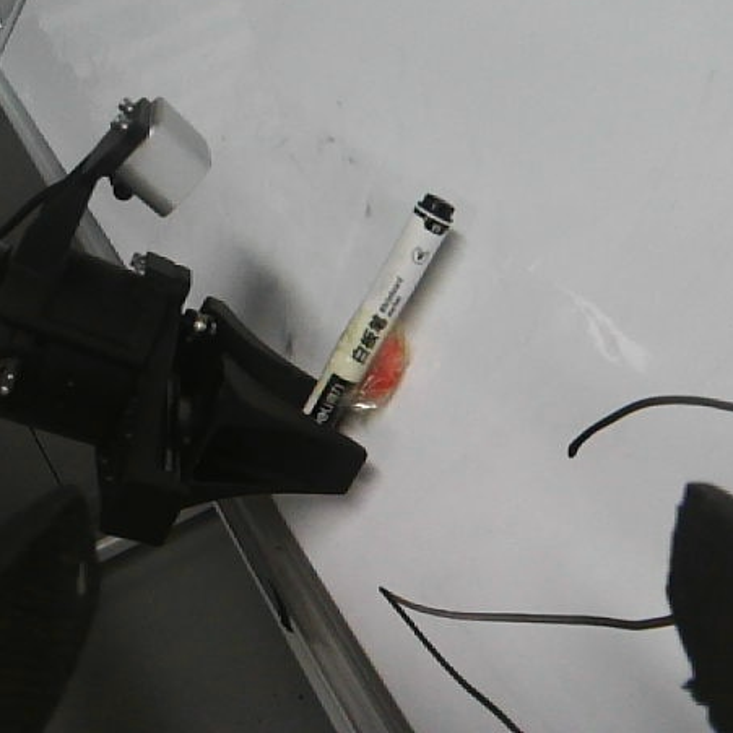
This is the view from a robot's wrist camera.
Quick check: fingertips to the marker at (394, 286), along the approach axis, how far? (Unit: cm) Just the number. 19.8
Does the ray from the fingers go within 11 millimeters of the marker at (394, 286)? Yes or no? no
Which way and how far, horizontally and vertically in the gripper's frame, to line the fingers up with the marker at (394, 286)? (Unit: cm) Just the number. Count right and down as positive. 0.2, 2.4
